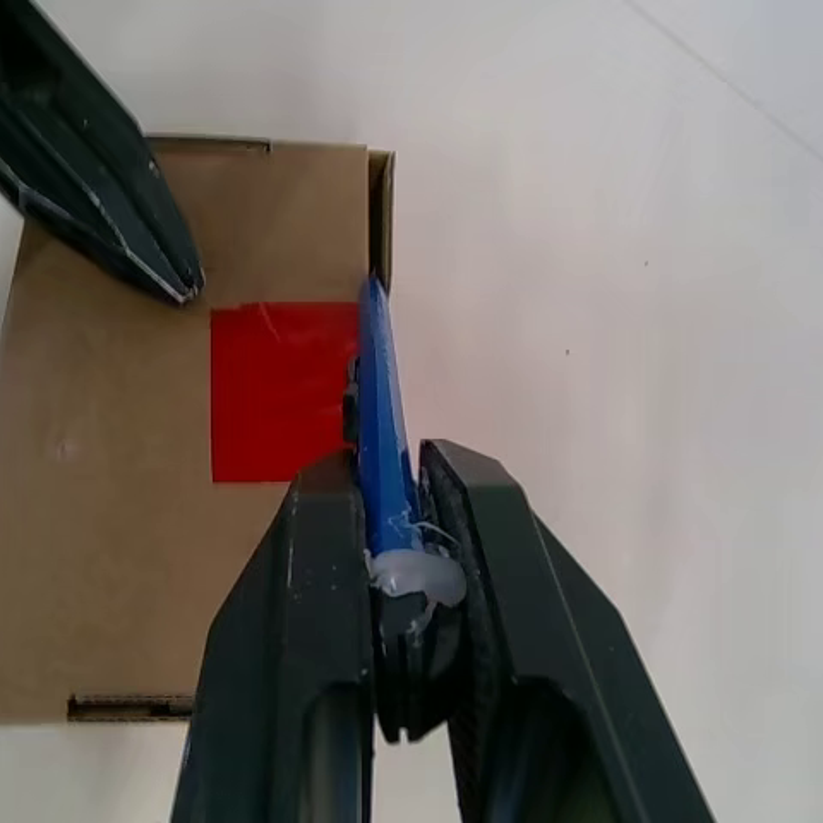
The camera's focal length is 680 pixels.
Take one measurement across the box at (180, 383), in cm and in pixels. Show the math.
Physical size ≈ 13.5 cm
Opposite edges: (113, 719), (229, 140)
Apparent size = sqrt((229 - 113)^2 + (719 - 140)^2) = 591 px
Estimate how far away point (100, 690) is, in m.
0.124
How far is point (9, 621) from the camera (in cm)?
12.6
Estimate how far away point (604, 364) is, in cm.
23.2
